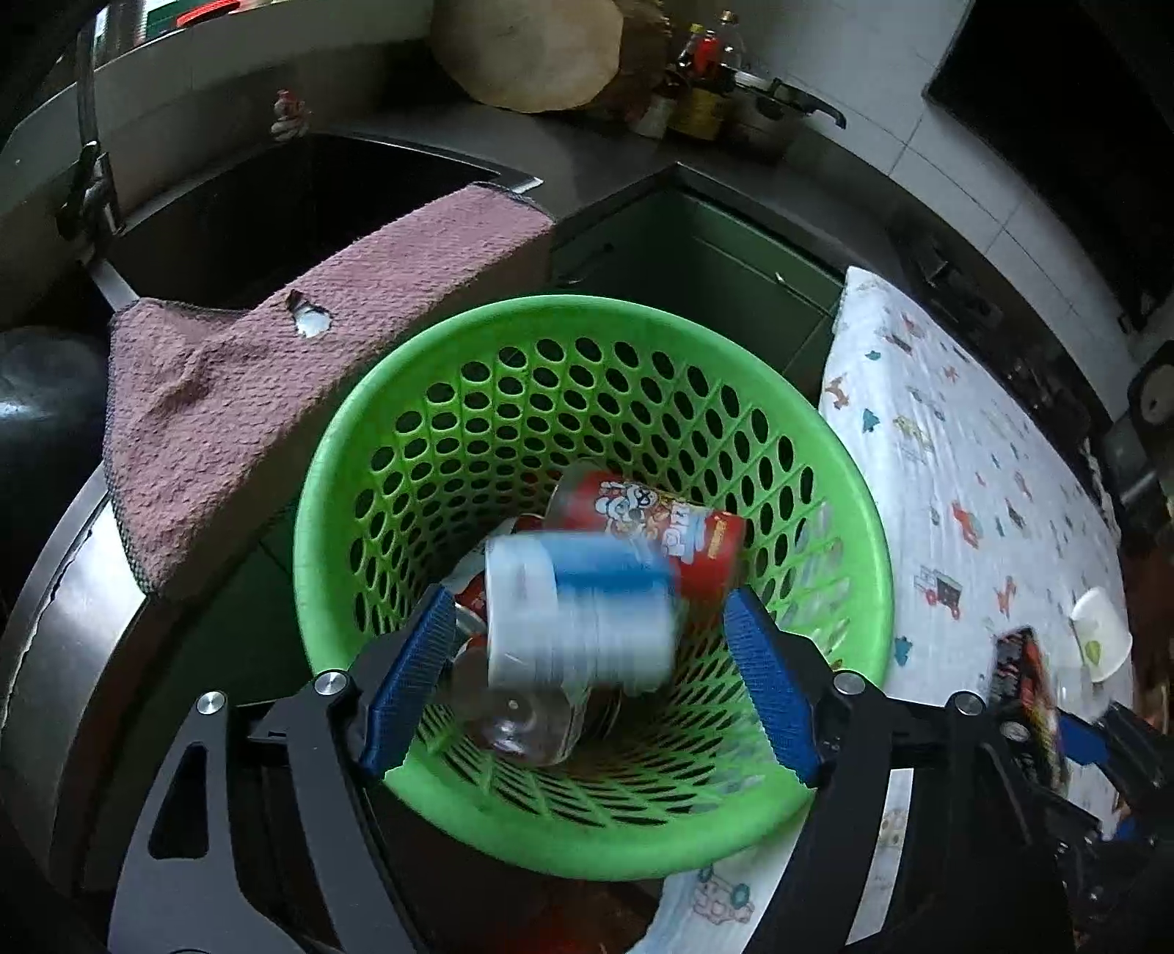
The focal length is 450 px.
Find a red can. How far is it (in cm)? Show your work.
Location: (698, 538)
Edge pixels: (551, 500), (736, 566)
Span in pixels = √((736 - 551)² + (566 - 500)²) = 196 px
Physical span ≈ 11.9 cm
Distance from the camera = focal length × physical span / span in pixels = 450 × 11.9 / 196 = 27.3 cm
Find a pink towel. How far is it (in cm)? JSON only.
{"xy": [221, 402], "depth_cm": 17.4}
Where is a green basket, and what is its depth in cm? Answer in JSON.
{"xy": [462, 428], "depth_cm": 24.8}
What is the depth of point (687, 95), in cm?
56.4
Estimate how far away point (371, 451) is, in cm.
17.6
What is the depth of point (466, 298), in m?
0.28
